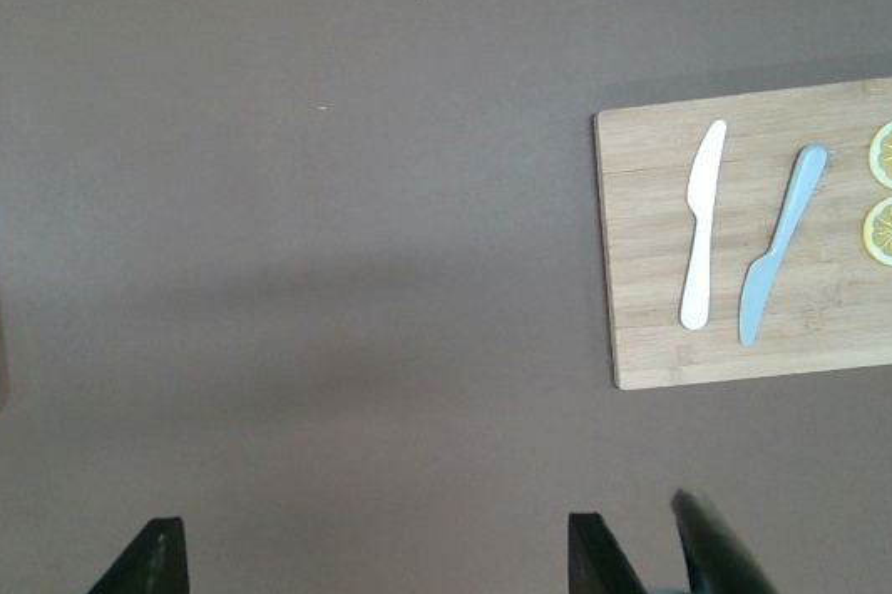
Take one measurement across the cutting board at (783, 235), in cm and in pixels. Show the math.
Actual span ≈ 23.6 cm
Endpoints: (770, 93), (796, 371)
Span in pixels = √((796 − 770)² + (371 − 93)²) = 279 px
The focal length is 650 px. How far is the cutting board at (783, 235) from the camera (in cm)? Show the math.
Depth = focal length × actual span ÷ span in pixels = 650 × 23.6 ÷ 279 = 55.0 cm
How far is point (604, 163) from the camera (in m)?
0.537
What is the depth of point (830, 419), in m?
0.567
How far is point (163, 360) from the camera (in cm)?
58.6
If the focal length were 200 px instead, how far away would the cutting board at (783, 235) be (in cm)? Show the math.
Depth = focal length × actual span ÷ span in pixels = 200 × 23.6 ÷ 279 = 16.9 cm
